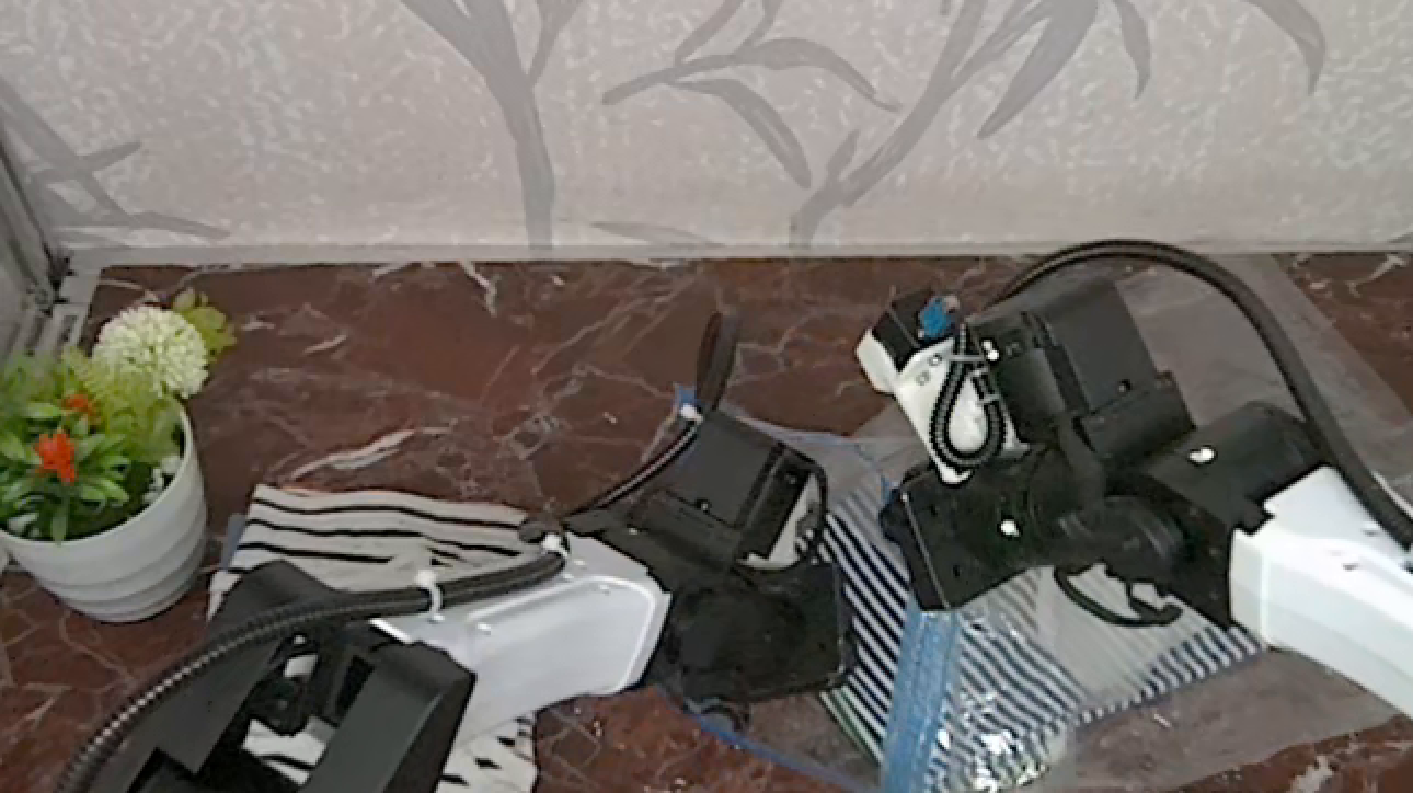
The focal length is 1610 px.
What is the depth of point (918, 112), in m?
1.184
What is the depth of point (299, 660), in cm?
58.5
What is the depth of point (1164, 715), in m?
0.953
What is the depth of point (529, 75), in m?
1.151
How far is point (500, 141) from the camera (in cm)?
119.4
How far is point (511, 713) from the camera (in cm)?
63.2
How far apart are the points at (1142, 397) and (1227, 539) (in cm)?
9.7
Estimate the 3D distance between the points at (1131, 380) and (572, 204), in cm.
65.4
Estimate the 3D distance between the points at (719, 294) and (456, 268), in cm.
20.3
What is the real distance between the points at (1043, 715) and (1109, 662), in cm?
6.1
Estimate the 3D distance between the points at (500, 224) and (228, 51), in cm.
23.9
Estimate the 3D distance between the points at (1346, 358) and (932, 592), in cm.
54.8
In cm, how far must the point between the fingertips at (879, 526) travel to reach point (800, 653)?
8.4
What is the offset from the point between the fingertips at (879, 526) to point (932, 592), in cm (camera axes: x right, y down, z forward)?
1.6, 2.3, -10.8
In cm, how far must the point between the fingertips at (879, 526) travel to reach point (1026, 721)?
17.9
